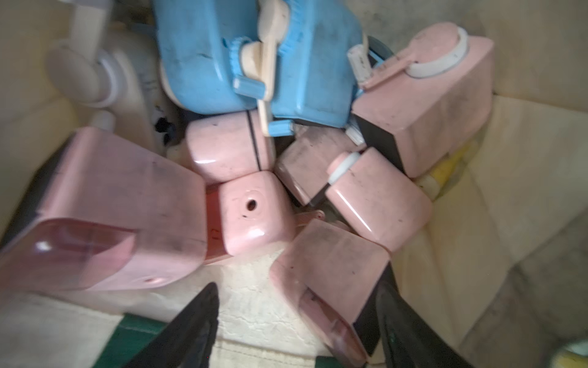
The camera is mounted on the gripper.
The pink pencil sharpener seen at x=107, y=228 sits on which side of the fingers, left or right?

left

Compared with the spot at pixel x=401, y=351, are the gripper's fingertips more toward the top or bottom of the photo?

top

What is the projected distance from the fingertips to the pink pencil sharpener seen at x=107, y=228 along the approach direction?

1.1 cm

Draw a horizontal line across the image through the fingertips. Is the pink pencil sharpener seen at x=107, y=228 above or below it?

above

